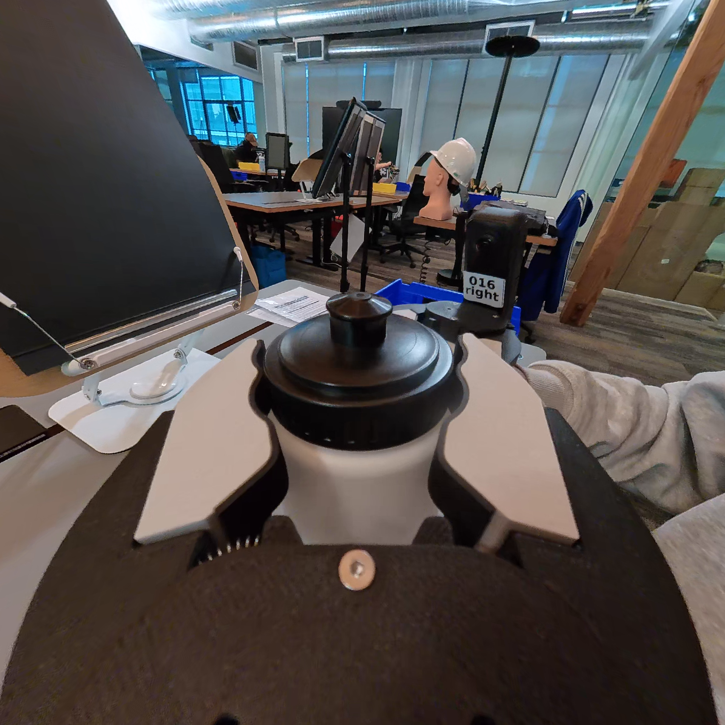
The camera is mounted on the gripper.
* **lens-to-spot at pixel column 25, row 8 distance:** 31.5 cm
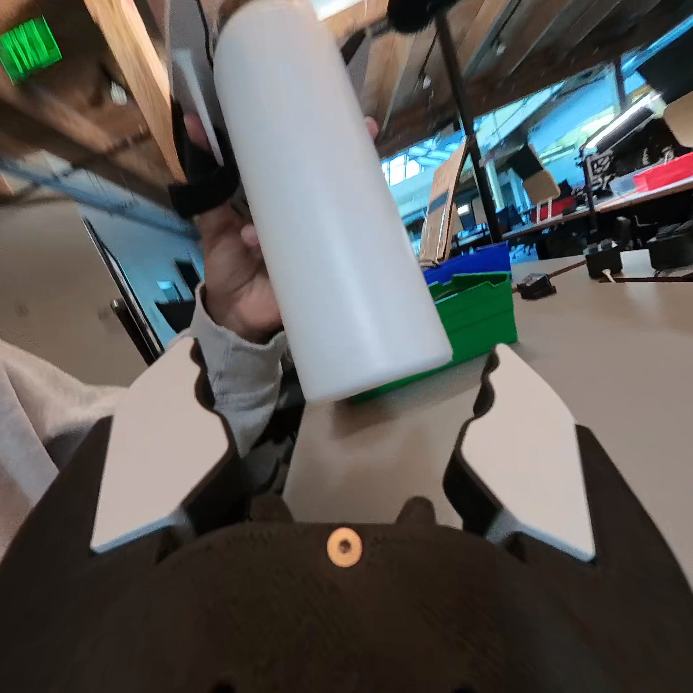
* **lens-to-spot at pixel column 38, row 227 distance:** 336.3 cm
